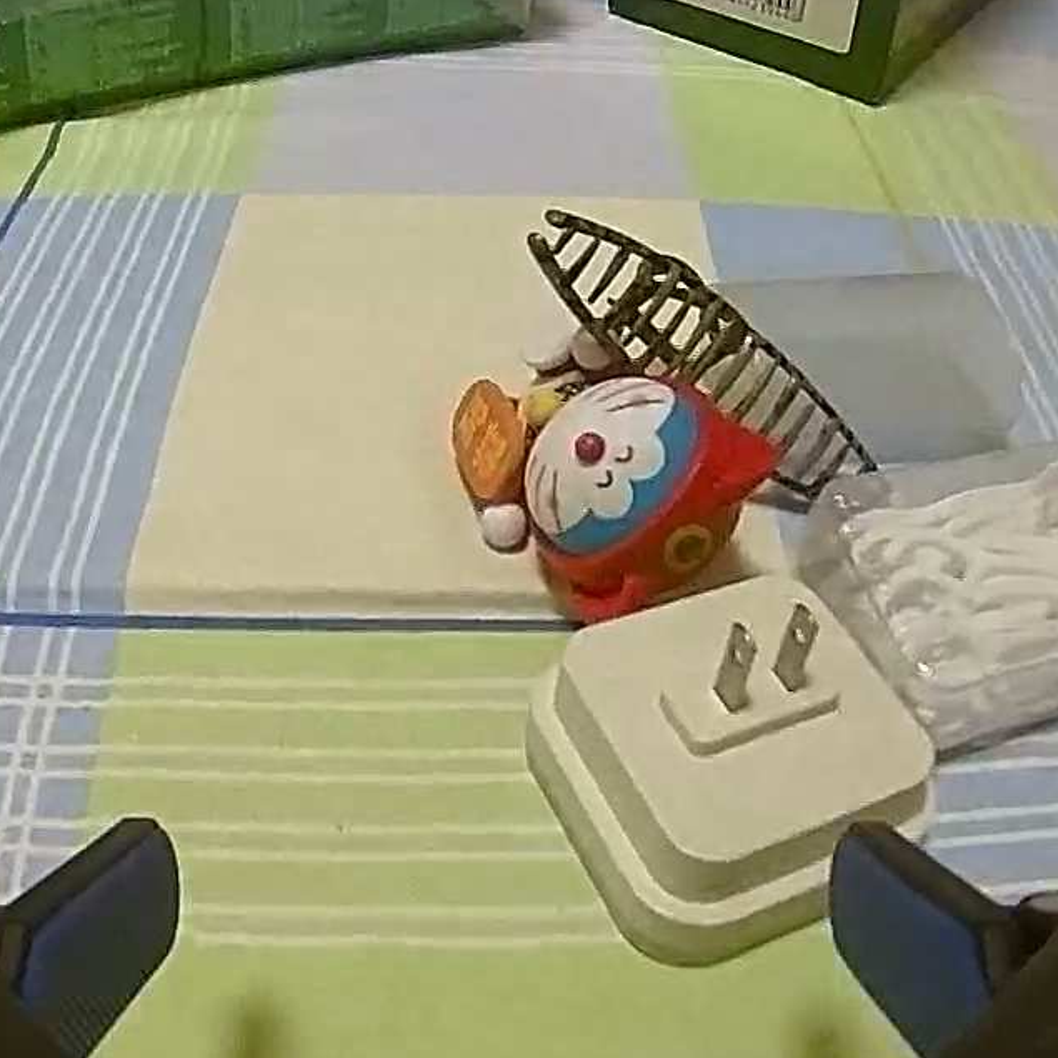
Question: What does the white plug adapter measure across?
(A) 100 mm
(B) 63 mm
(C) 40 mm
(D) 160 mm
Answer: (B)

